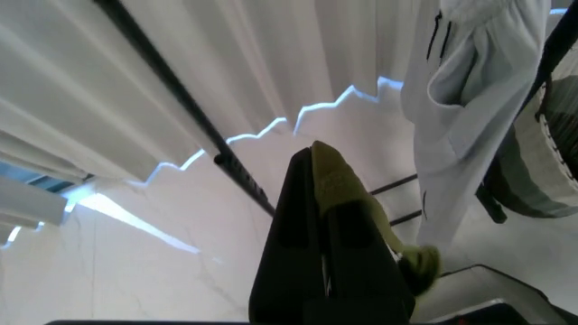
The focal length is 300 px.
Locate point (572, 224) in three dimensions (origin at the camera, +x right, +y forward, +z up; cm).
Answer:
(99.3, 101.6, -21.1)

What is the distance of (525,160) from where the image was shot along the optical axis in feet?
2.730

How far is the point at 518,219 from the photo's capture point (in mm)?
1059

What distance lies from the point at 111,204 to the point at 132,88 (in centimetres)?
73.2

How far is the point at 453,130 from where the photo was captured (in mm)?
427

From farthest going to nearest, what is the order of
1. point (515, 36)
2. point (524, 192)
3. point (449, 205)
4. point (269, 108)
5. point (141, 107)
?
point (269, 108), point (141, 107), point (524, 192), point (449, 205), point (515, 36)

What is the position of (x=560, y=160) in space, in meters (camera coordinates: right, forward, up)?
(0.651, 0.693, 0.009)

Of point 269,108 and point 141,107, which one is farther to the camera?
point 269,108

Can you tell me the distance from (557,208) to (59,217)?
6.874 feet

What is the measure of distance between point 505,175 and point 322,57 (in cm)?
79.7

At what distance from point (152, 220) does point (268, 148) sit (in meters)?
0.663

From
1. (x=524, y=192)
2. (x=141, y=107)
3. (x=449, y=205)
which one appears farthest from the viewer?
(x=141, y=107)

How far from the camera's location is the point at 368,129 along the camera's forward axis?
4.504 ft

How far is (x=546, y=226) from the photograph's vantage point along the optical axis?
103.1 centimetres

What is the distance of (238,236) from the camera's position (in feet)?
4.194

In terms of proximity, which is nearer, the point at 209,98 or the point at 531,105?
the point at 531,105

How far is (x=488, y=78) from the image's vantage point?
35.5 centimetres

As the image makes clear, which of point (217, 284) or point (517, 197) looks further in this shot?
point (217, 284)

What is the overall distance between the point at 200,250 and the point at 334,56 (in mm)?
1021

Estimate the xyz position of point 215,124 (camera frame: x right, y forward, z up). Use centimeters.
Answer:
(-34.1, 138.1, 18.8)

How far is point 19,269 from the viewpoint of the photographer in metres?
1.458

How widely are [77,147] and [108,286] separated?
2.081 ft

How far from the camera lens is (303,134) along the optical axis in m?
1.442
